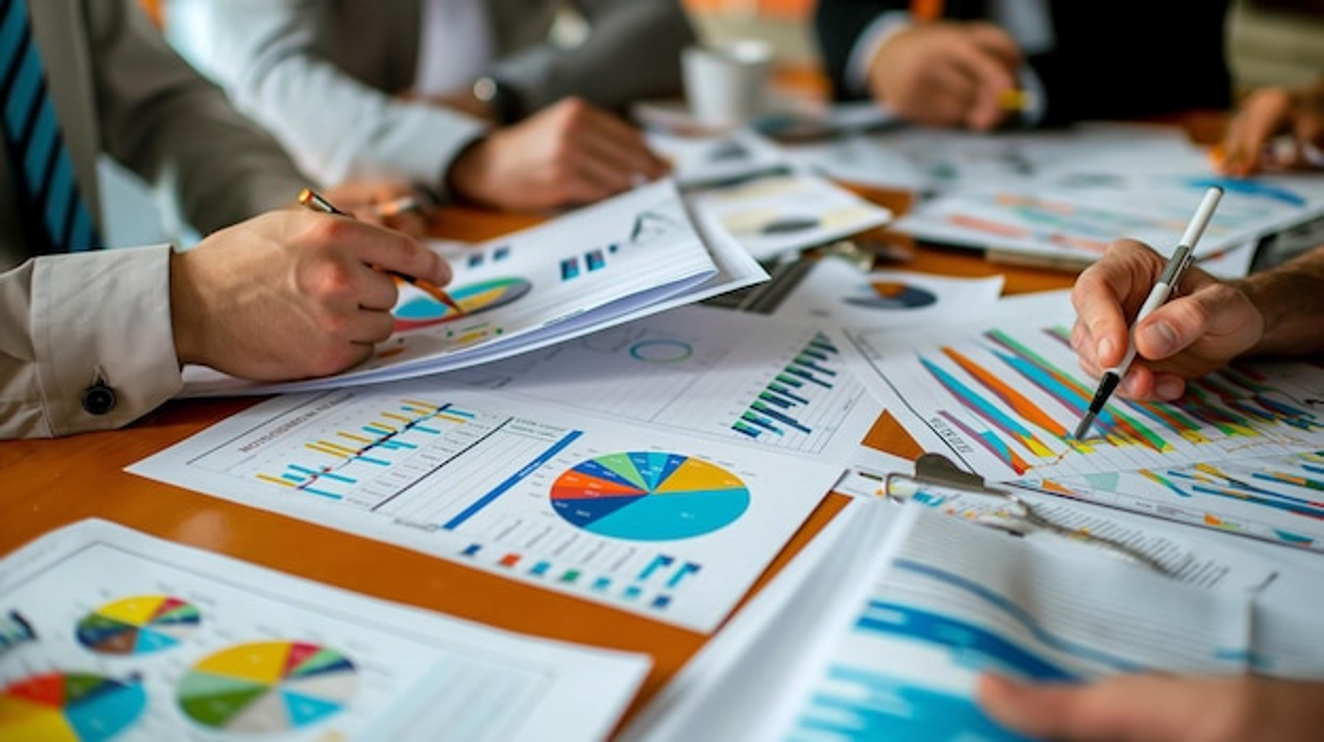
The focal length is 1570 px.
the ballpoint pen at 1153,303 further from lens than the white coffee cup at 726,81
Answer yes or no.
No
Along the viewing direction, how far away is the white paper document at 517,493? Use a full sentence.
Along the camera's viewing axis, the white paper document at 517,493 is 63 centimeters out.
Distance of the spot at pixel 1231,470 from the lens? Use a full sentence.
In this image, the depth of the spot at pixel 1231,470 is roughly 67 centimeters.
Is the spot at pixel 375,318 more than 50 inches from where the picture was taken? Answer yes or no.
No
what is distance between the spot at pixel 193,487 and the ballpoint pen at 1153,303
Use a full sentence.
Measured point to point, the spot at pixel 193,487 and the ballpoint pen at 1153,303 are 43 centimeters apart.
